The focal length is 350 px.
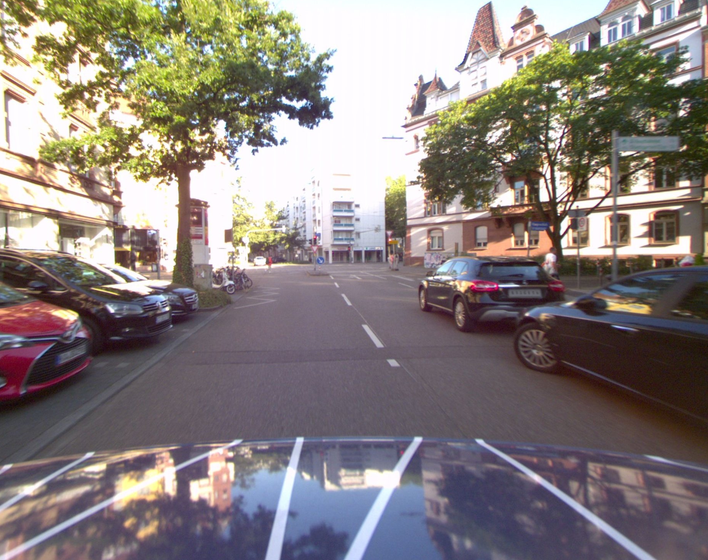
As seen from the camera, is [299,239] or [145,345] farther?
[299,239]

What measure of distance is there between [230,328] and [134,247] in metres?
36.5

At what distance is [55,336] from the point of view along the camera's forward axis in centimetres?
368

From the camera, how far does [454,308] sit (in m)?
7.77

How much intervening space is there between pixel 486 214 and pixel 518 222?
305cm

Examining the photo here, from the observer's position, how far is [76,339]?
418 centimetres

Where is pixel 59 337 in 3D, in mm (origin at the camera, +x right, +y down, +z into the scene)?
(-3485, 690, 3703)

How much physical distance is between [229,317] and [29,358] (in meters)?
6.54

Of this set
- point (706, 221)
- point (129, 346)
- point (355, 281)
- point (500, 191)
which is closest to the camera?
point (129, 346)

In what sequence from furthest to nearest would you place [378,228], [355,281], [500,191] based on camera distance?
[378,228], [500,191], [355,281]

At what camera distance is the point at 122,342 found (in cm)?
509

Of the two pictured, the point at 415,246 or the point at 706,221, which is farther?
the point at 415,246

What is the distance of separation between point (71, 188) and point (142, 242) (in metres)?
26.2

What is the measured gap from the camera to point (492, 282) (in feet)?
22.9

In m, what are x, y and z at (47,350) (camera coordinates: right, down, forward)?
(-3.34, 0.78, 3.39)

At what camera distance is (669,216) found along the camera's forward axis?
28.2 meters

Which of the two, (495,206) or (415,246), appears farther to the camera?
(415,246)

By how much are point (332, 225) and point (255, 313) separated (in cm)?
5866

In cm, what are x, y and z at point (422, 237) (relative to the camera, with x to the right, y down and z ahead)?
(768, -501, 4219)

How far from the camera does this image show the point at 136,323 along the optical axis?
5.26 meters

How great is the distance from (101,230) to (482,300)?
768 inches

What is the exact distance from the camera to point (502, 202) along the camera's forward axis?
116 feet

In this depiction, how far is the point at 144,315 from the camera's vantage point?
557cm
